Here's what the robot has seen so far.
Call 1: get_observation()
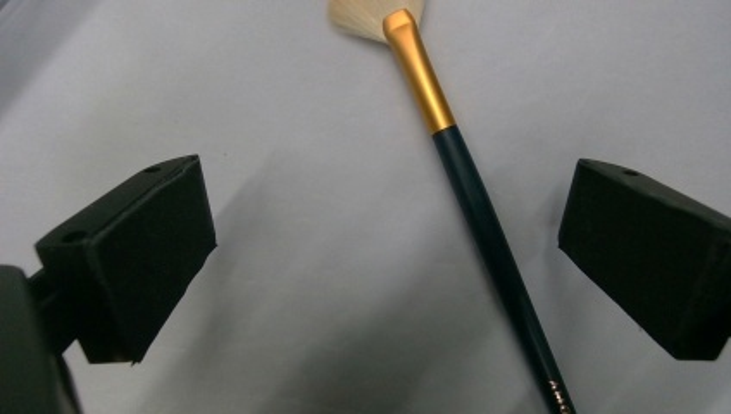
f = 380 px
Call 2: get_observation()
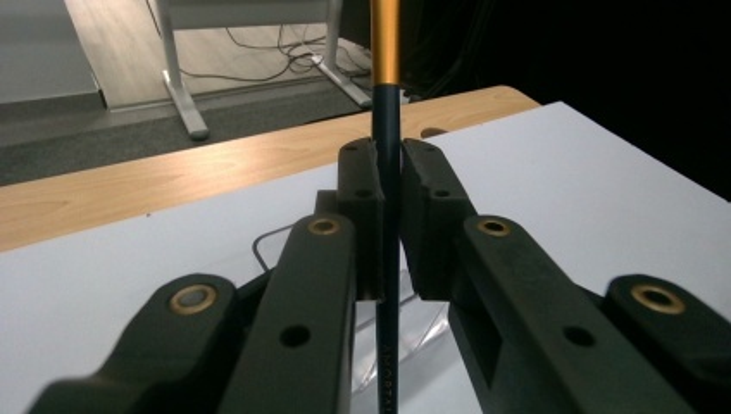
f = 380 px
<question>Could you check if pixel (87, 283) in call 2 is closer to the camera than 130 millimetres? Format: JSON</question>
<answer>{"estimate": false}</answer>
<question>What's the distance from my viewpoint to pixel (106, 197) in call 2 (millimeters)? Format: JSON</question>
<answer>{"estimate_mm": 329}</answer>
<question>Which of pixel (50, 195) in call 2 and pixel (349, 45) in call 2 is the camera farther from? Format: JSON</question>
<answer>{"estimate": "pixel (349, 45) in call 2"}</answer>
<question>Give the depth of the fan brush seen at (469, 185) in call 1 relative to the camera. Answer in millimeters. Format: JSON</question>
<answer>{"estimate_mm": 103}</answer>
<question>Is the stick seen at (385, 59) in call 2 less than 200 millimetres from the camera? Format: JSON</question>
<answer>{"estimate": true}</answer>
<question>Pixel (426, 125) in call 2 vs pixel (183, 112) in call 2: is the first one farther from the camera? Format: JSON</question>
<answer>{"estimate": false}</answer>
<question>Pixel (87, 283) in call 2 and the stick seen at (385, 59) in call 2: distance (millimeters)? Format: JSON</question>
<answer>{"estimate_mm": 257}</answer>
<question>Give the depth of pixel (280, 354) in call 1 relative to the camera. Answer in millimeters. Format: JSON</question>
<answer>{"estimate_mm": 108}</answer>
